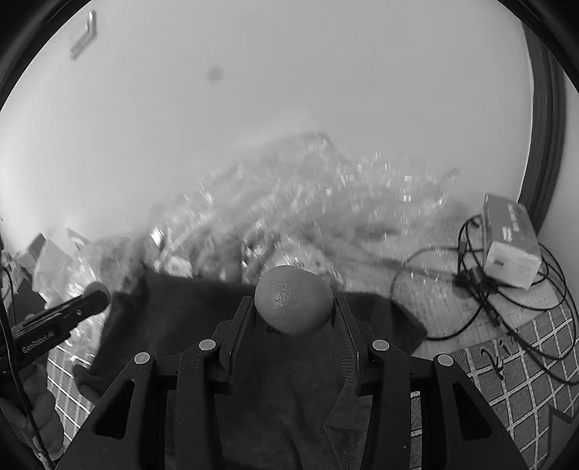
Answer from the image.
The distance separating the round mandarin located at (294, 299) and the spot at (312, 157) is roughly 22.3 cm.
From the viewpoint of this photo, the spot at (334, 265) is 24.1 cm away.
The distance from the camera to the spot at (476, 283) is 19.8 cm.
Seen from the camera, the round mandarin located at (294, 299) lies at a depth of 10.0 cm.
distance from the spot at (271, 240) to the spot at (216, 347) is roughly 20.3 cm
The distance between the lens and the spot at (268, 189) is 28.7 cm.
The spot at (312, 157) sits 27.2 cm from the camera.
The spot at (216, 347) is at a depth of 7.2 cm.
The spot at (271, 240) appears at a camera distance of 27.1 cm.
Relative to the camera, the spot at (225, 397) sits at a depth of 17.3 cm.
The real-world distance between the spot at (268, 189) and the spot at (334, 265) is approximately 13.2 cm.
